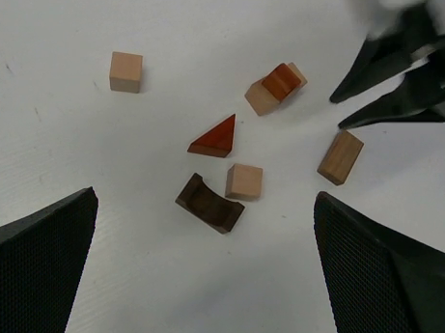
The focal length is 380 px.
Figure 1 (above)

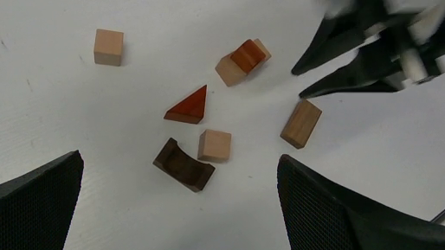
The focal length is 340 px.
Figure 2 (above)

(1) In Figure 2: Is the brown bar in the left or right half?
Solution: right
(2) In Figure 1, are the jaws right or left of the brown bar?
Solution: left
